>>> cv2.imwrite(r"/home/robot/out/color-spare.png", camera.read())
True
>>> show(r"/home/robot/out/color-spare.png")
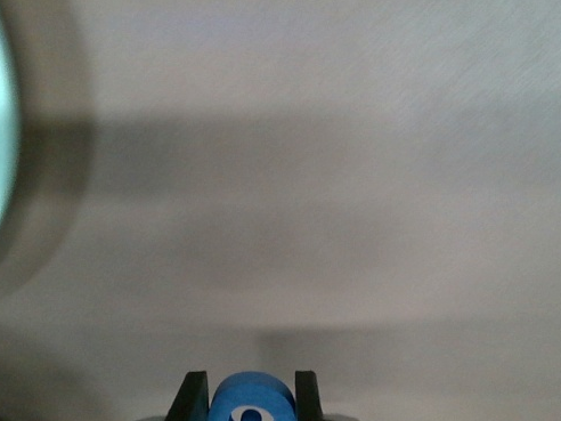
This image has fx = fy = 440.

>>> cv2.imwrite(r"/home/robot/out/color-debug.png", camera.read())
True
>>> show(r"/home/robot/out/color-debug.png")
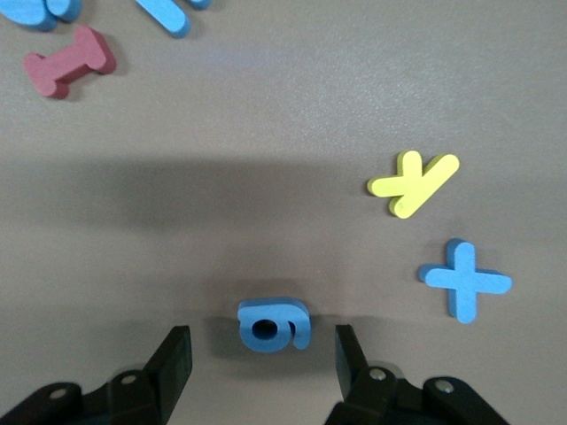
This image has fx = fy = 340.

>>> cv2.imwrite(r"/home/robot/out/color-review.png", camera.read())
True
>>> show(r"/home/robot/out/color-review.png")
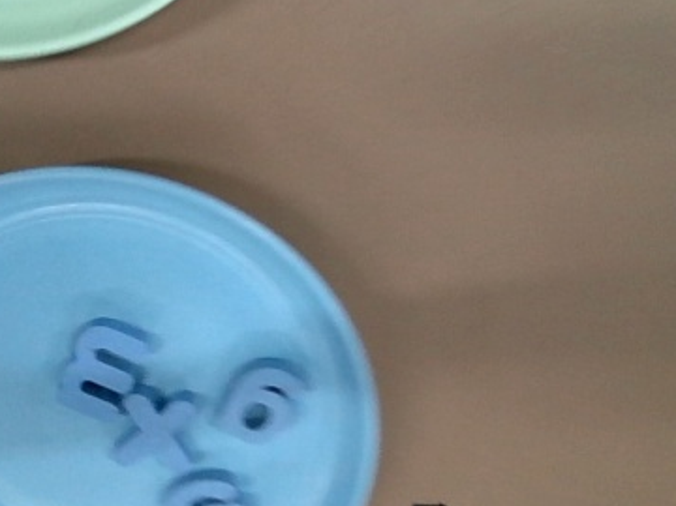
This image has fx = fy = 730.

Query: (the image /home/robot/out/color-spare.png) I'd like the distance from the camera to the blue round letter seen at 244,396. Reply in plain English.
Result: Around 5.5 inches.
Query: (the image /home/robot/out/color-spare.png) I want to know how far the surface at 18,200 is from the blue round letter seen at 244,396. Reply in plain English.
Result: 4.9 inches
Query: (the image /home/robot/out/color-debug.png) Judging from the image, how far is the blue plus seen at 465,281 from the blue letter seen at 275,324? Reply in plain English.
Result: Straight line: 3.4 inches.
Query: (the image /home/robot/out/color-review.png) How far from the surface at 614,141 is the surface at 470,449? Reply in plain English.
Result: That's roughly 4.9 inches.
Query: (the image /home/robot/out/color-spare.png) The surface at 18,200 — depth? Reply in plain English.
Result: 7.2 inches.
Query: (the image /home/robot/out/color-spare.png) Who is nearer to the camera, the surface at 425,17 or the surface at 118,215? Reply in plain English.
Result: The surface at 425,17 sits closer.
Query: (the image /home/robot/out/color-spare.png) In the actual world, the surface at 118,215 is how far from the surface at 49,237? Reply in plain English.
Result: Around 1.3 inches, point to point.
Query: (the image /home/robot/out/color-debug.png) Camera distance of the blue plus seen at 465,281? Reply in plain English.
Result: 5.8 inches from the camera.
